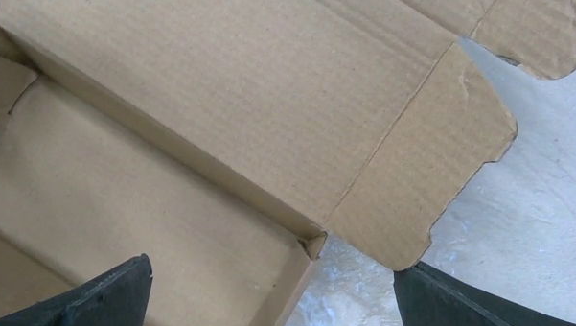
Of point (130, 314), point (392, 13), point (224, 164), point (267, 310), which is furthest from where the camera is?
point (267, 310)

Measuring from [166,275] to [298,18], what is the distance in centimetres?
14.9

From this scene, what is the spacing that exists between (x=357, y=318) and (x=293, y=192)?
0.11 metres

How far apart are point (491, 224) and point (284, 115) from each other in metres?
0.15

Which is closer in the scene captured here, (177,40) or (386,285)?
(177,40)

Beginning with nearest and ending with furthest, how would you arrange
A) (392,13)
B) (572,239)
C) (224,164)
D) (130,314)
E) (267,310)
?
(130,314), (392,13), (224,164), (267,310), (572,239)

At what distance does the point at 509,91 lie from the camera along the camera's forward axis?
237mm

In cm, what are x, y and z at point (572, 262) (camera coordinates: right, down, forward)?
(15.9, 5.5, 23.2)

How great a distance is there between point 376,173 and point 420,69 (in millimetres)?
39

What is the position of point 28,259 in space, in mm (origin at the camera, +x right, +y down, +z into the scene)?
(-140, 52, 217)

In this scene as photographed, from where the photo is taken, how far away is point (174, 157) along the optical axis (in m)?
0.22

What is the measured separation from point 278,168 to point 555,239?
0.571ft

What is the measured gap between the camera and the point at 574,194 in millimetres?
234

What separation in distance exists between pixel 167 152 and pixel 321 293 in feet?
0.38

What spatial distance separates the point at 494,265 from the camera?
0.23 meters

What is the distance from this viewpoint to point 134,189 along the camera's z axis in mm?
224

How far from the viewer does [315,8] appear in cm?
15.0

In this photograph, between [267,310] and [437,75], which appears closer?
[437,75]

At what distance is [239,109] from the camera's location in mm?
161

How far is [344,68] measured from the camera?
15.0cm

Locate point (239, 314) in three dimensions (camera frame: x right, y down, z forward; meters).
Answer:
(-0.027, 0.082, 0.221)

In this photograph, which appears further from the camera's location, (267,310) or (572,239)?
(572,239)

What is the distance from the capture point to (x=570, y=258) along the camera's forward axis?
9.13 inches
